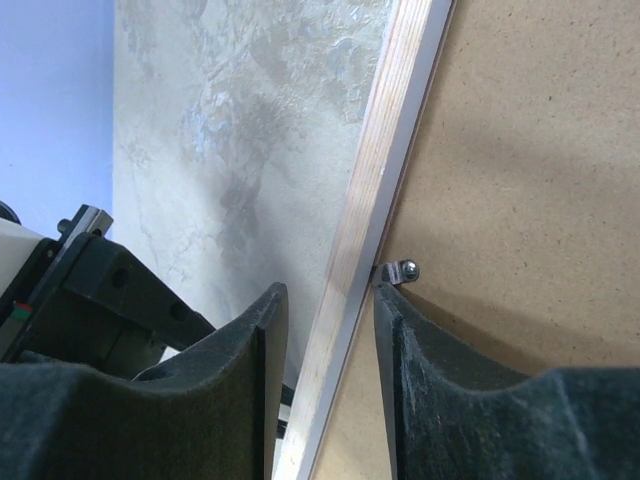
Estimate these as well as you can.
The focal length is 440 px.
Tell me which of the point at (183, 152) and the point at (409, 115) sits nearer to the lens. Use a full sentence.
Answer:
Measured from the camera, the closer of the point at (183, 152) and the point at (409, 115) is the point at (409, 115).
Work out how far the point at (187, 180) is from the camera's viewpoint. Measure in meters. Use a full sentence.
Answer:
Along the camera's viewing axis, the point at (187, 180) is 0.310 metres out.
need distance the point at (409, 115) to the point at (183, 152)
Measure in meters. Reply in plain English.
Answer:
Straight-line distance, the point at (409, 115) to the point at (183, 152): 0.222 metres.
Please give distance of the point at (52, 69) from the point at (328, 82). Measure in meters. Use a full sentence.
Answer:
distance from the point at (52, 69) to the point at (328, 82) is roughly 0.391 metres
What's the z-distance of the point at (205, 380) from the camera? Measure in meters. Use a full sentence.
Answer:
From the look of it, the point at (205, 380) is 0.068 metres from the camera.
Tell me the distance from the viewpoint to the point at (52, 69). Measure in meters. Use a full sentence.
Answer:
In this image, the depth of the point at (52, 69) is roughly 0.441 metres.
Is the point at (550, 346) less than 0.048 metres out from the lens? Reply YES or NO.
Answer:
NO
